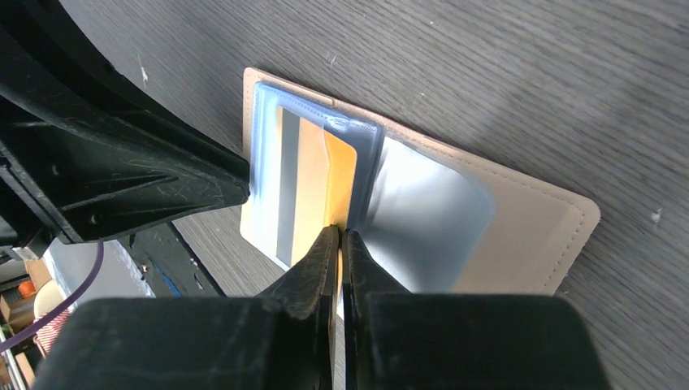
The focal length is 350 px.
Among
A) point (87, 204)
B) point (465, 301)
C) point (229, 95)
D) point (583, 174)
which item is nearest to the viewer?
point (465, 301)

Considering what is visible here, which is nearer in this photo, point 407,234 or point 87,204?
point 407,234

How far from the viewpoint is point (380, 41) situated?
13.1 centimetres

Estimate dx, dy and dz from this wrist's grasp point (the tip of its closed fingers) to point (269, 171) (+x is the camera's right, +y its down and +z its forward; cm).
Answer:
(-3.6, -2.9, 2.7)

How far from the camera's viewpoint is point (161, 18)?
0.23 meters

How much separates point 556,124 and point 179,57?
8.53 inches

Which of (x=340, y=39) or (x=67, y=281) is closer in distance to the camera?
(x=340, y=39)

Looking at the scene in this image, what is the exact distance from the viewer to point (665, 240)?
9.3 cm

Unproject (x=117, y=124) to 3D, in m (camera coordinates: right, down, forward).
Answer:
(-0.097, -0.030, 0.147)

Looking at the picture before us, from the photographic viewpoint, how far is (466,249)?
0.415 feet

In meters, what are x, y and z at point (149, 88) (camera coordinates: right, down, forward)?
(-0.146, -0.080, 0.258)

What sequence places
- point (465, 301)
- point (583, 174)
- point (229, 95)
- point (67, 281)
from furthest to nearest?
point (67, 281), point (229, 95), point (583, 174), point (465, 301)

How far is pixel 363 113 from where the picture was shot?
0.466 ft

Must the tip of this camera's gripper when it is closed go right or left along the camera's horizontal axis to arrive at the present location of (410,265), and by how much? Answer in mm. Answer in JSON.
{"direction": "right", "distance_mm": 29}

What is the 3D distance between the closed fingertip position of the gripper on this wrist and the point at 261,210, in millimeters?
62

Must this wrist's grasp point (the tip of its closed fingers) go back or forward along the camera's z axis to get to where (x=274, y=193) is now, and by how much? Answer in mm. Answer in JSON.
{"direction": "forward", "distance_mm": 30}

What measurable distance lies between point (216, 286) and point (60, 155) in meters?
0.15

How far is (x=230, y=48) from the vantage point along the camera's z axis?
0.616ft

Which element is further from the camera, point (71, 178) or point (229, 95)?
point (229, 95)

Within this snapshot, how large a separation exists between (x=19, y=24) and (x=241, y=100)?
9.1cm

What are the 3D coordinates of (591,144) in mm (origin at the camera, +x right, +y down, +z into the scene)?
(69, -15, 98)

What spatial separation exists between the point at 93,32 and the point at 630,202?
38.8cm

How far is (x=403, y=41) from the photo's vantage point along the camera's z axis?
0.13 m

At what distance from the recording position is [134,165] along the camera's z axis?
0.16 m

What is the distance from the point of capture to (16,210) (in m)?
0.15

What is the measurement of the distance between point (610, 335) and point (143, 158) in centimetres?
18.8

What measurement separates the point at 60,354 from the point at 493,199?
11.5cm
